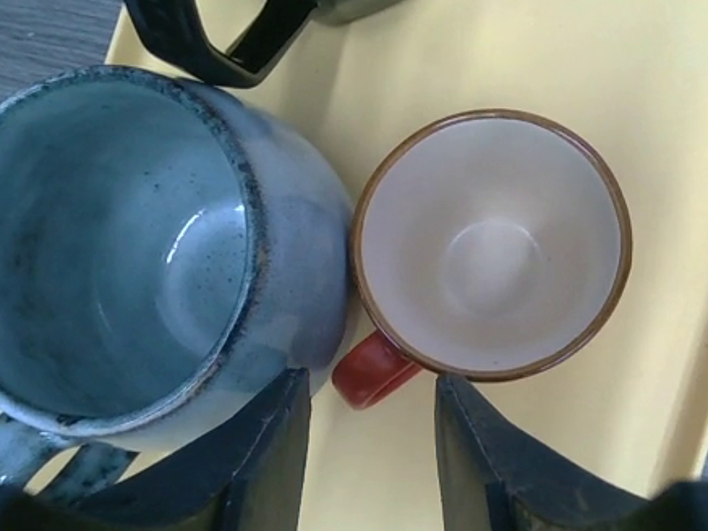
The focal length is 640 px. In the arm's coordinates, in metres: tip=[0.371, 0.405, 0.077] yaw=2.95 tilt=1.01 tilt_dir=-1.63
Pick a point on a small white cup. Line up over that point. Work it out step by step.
Small white cup: at (494, 243)
Spot straight below the gripper: (376, 384)
Error right in the picture ≈ 0.029 m
Error up in the picture ≈ 0.041 m
Picture right, in the arm's axes = (cos(yaw), sin(yaw)) = (cos(2.95), sin(2.95)) = (-0.982, 0.190)
Picture up, in the arm's axes = (-sin(yaw), cos(yaw)) = (-0.190, -0.982)
Move = error right * picture right + error up * picture up = 0.029 * (-0.982, 0.190) + 0.041 * (-0.190, -0.982) = (-0.036, -0.035) m
Target = tip + move = (0.371, 0.405) + (-0.036, -0.035) = (0.335, 0.370) m
Length of the move = sqrt((-0.036)^2 + (-0.035)^2) = 0.050 m
Already lined up (within 0.02 m)? 0.050 >= 0.02, so no
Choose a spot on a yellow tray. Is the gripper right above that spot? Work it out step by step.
Yellow tray: at (668, 34)
Spot straight below the gripper: (376, 384)
Error right in the picture ≈ 0.081 m
Error up in the picture ≈ 0.105 m
Picture right, in the arm's axes = (cos(yaw), sin(yaw)) = (cos(2.95), sin(2.95)) = (-0.982, 0.190)
Picture up, in the arm's axes = (-sin(yaw), cos(yaw)) = (-0.190, -0.982)
Move = error right * picture right + error up * picture up = 0.081 * (-0.982, 0.190) + 0.105 * (-0.190, -0.982) = (-0.099, -0.088) m
Target = tip + move = (0.371, 0.405) + (-0.099, -0.088) = (0.272, 0.317) m
Length of the move = sqrt((-0.099)^2 + (-0.088)^2) = 0.132 m
Lined up (within 0.02 m)? 0.132 >= 0.02, so no
